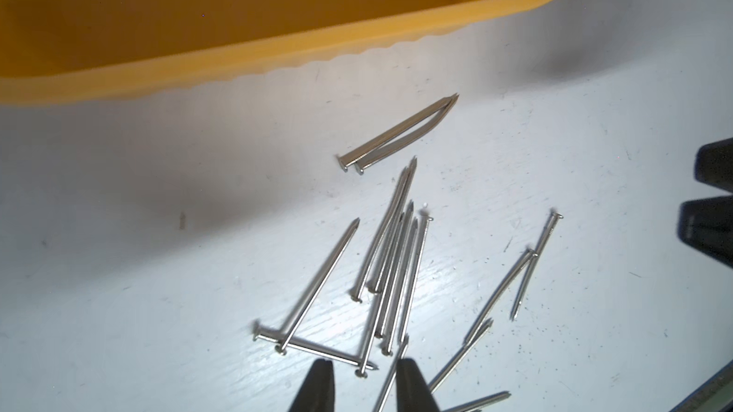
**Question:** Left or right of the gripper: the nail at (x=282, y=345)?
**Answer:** My answer: left.

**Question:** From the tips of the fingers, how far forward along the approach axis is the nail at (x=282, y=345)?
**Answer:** Approximately 48 millimetres.

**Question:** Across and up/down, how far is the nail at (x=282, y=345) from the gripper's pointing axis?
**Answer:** You'd move 44 millimetres to the left and 48 millimetres down.

